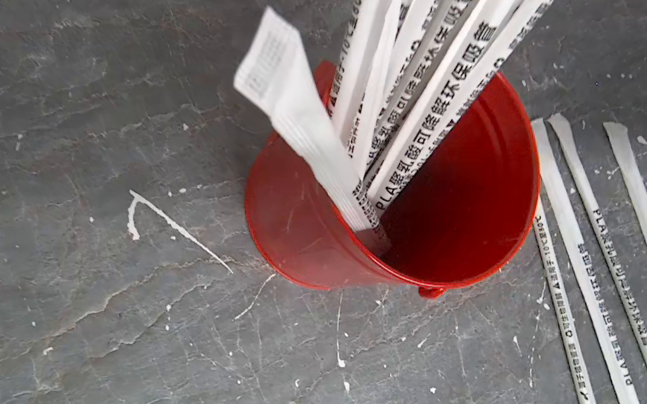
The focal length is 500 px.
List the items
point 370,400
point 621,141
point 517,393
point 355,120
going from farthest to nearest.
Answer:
point 621,141, point 517,393, point 370,400, point 355,120

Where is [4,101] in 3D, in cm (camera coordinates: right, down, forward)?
(-16.8, -5.0, 24.2)

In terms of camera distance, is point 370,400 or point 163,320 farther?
point 370,400

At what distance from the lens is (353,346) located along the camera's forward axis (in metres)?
0.297

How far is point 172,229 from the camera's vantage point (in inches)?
10.47

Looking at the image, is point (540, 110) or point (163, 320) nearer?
point (163, 320)

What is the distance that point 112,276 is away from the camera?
25.0 centimetres

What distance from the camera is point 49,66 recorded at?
0.831ft

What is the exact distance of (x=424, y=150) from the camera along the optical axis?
19.4 cm

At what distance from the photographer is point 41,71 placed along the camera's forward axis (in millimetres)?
251

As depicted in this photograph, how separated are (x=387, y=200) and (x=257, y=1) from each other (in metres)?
0.166

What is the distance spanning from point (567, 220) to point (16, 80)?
0.353 m

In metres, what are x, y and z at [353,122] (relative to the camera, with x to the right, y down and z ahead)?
(0.009, -0.026, 0.183)

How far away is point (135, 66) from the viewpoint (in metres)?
0.272

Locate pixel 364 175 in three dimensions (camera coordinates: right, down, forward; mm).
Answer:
(14, -9, 198)

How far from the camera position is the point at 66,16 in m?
0.261

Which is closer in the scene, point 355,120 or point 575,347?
point 355,120

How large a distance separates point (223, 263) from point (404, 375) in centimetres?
12.4

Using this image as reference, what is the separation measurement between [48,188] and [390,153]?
17.6 centimetres

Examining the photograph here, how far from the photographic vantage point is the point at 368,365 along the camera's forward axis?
0.298m

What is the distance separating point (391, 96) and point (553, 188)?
22.4 cm

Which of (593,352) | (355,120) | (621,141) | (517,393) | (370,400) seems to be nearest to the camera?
(355,120)

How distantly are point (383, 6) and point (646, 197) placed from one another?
1.063 feet
